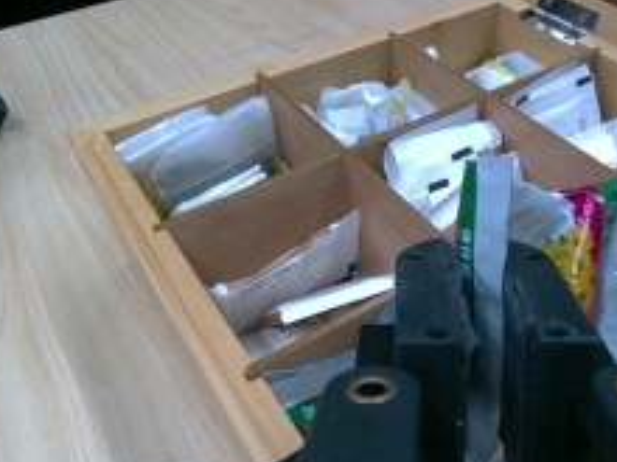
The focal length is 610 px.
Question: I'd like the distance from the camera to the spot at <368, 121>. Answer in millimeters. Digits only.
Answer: 268

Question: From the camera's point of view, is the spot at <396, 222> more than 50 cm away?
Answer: No.

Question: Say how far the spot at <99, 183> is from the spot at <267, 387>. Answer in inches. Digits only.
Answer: 4.4

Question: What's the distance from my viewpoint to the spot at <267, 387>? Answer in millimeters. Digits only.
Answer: 158

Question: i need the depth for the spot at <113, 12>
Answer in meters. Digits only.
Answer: 0.527

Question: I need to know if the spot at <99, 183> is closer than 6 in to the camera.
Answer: No.

